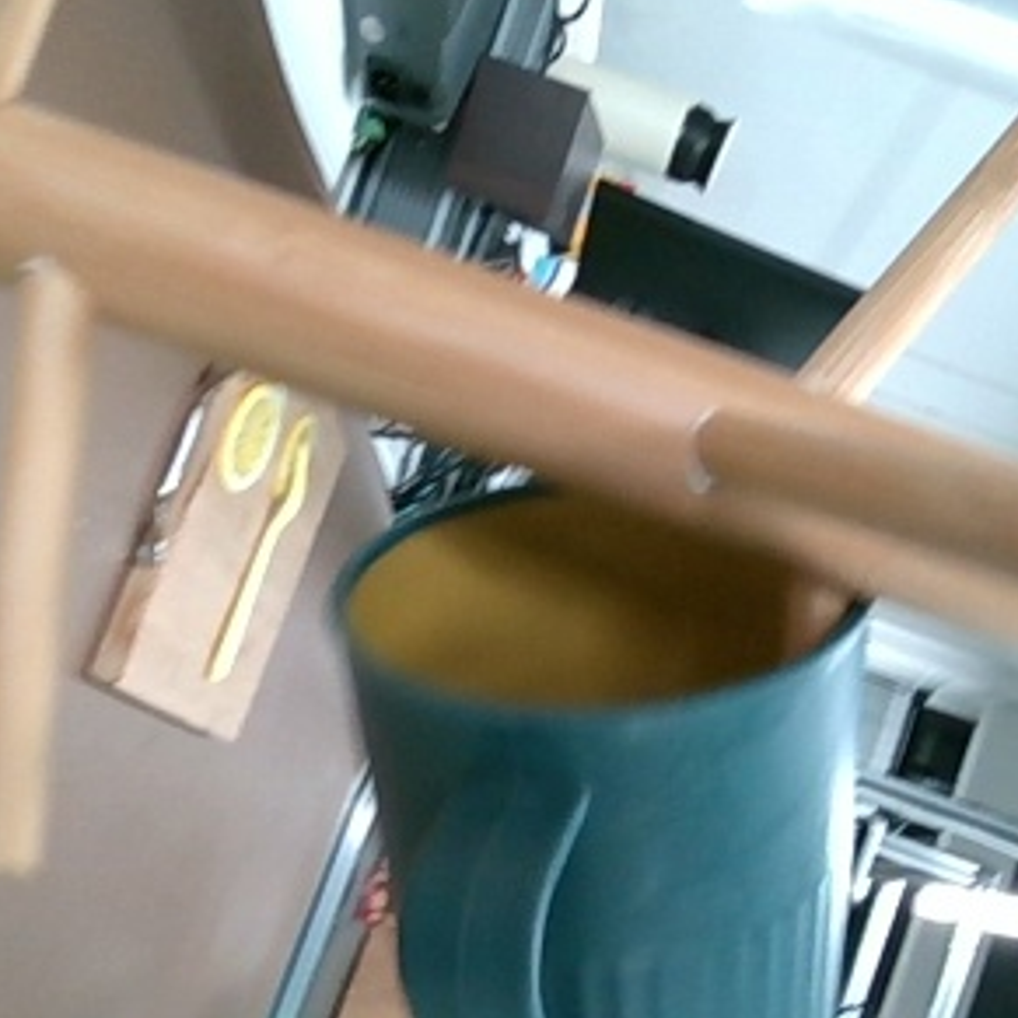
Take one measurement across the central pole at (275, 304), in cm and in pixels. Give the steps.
True size ≈ 2.3 cm
Endpoints: (253, 369), (310, 204)
Size in pixels = √((310 - 253)² + (369 - 204)²) = 175 px
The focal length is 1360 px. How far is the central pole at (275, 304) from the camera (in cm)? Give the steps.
Distance = focal length × true size / size in pixels = 1360 × 2.3 / 175 = 17.9 cm
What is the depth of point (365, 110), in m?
0.801
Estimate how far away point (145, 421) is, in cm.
62.9
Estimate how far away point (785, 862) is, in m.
0.188
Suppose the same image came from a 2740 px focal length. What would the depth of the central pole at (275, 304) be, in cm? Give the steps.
Distance = focal length × true size / size in pixels = 2740 × 2.3 / 175 = 36.0 cm
